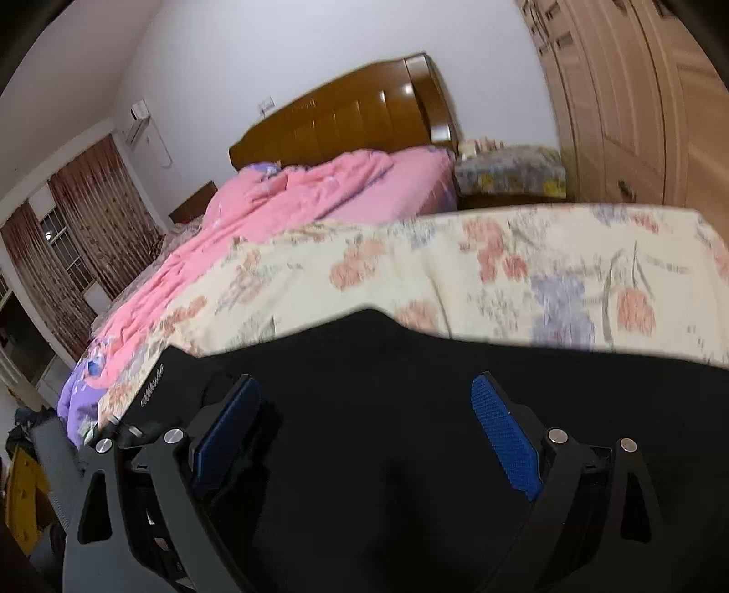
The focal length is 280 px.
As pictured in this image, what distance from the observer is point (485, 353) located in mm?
195

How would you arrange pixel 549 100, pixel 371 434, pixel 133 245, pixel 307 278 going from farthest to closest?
1. pixel 133 245
2. pixel 549 100
3. pixel 307 278
4. pixel 371 434

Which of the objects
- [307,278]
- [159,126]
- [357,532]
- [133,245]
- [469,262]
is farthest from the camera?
[133,245]

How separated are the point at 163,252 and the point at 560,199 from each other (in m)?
3.917

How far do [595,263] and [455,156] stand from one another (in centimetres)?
136.8

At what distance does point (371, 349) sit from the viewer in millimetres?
245

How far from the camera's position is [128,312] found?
872mm

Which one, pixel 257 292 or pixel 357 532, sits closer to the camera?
pixel 357 532

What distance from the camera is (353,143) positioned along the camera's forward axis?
4.938ft

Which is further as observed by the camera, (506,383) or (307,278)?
(307,278)

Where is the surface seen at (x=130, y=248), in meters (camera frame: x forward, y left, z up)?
(2.997, 3.463, 0.803)

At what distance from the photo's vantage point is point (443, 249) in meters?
0.349

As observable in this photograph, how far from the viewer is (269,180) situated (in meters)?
1.462

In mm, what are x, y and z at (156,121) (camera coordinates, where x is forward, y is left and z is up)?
(2107, 2506, 2171)

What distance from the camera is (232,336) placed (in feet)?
1.299

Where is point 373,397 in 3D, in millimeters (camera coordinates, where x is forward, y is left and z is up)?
(217, -6, -76)

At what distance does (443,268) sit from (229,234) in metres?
1.125

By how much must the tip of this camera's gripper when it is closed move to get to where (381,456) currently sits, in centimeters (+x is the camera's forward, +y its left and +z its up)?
(5.1, -0.9, -7.2)

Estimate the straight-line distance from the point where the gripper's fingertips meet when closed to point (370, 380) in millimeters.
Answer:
104

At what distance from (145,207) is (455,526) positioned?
4.877m

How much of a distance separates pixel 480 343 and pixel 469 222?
0.764 feet

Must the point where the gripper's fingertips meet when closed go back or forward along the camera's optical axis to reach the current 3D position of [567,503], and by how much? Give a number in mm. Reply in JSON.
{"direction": "back", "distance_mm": 91}

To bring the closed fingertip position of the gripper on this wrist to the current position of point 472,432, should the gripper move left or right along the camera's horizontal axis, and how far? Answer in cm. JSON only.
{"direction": "right", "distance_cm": 7.0}

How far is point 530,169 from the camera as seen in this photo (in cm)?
102.4

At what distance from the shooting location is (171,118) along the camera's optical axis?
6.641 feet

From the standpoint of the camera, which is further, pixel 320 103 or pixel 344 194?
pixel 320 103

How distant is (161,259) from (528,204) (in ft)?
11.626
